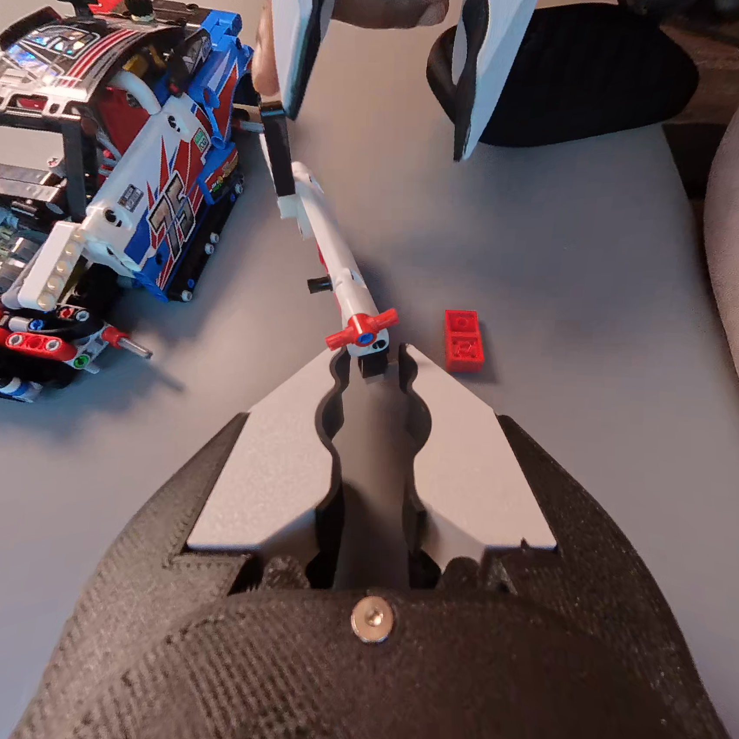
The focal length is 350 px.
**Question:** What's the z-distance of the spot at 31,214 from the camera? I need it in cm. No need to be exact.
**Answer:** 15 cm

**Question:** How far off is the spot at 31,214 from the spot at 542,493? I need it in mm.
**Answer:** 208 mm

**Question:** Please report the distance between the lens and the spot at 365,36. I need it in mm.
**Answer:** 294 mm

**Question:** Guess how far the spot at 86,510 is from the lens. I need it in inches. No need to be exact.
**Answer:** 6 in

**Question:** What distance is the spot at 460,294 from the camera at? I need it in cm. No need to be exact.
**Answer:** 19 cm

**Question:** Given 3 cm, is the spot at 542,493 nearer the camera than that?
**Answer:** no

